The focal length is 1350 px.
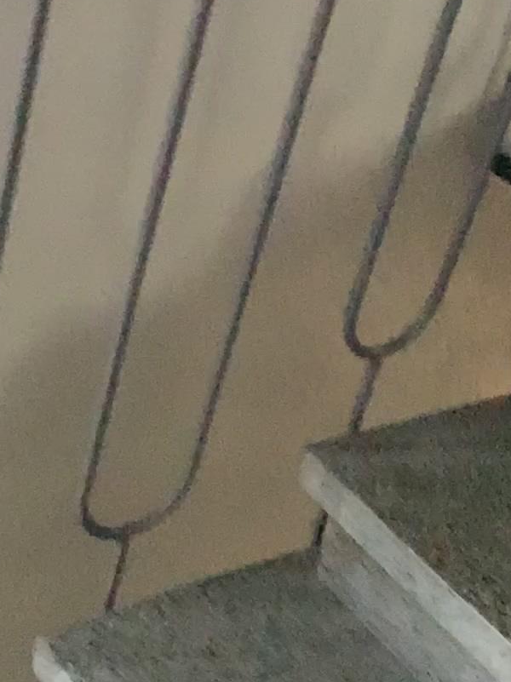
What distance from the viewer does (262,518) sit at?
238 cm

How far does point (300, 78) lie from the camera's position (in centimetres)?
157

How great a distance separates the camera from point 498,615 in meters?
1.33

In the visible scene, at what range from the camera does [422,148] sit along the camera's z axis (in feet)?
7.19

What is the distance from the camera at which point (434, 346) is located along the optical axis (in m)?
2.66

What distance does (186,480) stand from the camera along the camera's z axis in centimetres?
153

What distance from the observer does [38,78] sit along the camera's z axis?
5.11 feet

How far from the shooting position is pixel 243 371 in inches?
88.6

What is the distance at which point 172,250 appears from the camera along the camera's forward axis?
195 cm

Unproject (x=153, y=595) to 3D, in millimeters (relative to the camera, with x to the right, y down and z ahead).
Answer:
(-115, 287, 1535)
